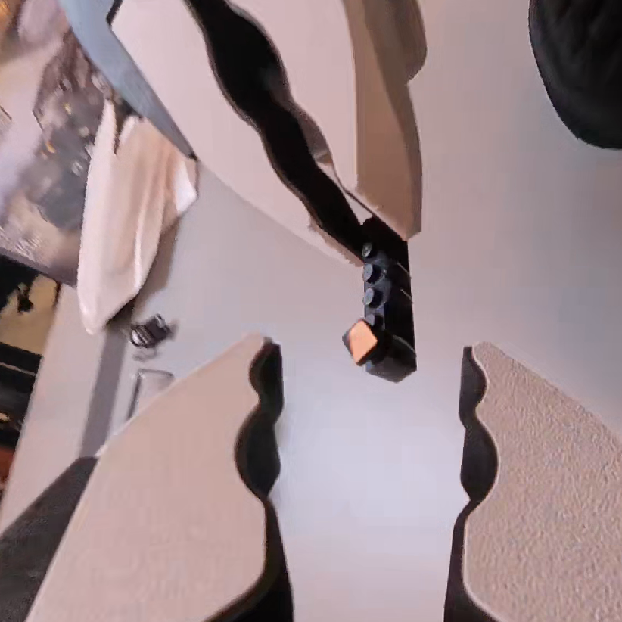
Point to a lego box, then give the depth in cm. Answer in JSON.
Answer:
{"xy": [3, 168], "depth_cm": 58.8}

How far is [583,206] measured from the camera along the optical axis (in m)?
0.227

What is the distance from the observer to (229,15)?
0.174 meters

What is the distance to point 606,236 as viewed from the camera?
0.214 meters

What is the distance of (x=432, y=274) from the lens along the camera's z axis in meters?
0.274

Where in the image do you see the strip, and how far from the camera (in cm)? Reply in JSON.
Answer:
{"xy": [389, 301], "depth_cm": 15.4}

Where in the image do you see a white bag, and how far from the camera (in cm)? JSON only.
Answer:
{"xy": [129, 214], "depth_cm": 52.6}

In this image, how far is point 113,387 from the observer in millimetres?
495

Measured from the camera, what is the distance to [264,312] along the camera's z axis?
37.0cm
